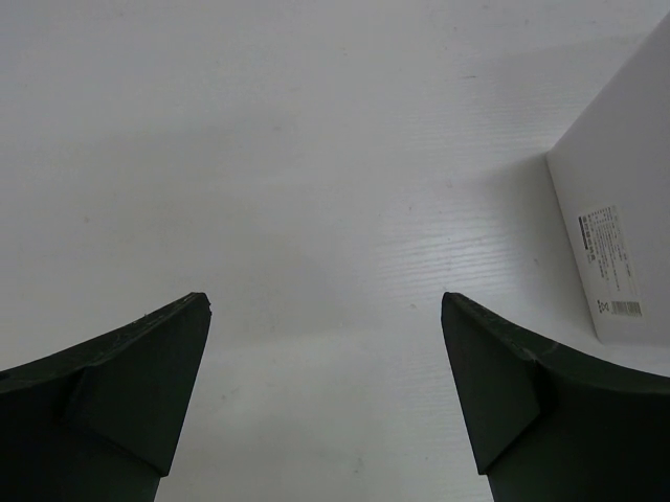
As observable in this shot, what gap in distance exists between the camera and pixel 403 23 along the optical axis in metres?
0.322

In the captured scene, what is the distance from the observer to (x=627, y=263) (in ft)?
0.721

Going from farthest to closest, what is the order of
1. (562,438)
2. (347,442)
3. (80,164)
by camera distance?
(80,164), (347,442), (562,438)

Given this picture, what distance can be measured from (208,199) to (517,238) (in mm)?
221

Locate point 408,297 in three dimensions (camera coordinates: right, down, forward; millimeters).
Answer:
(48, 27, 276)

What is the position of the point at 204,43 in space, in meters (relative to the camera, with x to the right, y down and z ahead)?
(-0.107, -0.172, 0.326)

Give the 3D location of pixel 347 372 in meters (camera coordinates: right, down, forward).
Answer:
(0.006, 0.076, 0.268)

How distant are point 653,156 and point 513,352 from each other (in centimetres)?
16.3

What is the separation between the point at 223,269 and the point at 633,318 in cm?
25.2

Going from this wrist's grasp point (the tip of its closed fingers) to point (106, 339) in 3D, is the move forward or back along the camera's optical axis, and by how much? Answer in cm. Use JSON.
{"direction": "back", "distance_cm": 5.0}

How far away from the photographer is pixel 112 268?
0.290m

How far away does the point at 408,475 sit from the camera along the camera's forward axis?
0.253 m

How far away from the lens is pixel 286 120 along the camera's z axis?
1.011 ft

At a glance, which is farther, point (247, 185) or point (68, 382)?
point (247, 185)

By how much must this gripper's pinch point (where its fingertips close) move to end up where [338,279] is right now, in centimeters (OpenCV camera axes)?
(0.6, -0.1, 13.2)

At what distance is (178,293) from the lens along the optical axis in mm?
284

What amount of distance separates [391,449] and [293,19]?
1.075 ft

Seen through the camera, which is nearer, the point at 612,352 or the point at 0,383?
the point at 0,383

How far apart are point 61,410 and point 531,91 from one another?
1.111 ft

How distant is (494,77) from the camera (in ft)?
1.012

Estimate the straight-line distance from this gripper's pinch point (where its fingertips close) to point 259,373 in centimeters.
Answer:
14.3

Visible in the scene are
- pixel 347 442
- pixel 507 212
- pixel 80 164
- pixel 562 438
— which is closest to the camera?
pixel 562 438

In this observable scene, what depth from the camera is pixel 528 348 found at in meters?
0.090

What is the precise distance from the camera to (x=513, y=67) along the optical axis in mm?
309

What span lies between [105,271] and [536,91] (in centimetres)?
34.2

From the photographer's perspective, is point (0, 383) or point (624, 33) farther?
point (624, 33)

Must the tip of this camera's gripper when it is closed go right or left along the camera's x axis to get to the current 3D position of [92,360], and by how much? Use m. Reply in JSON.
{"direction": "left", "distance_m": 0.046}
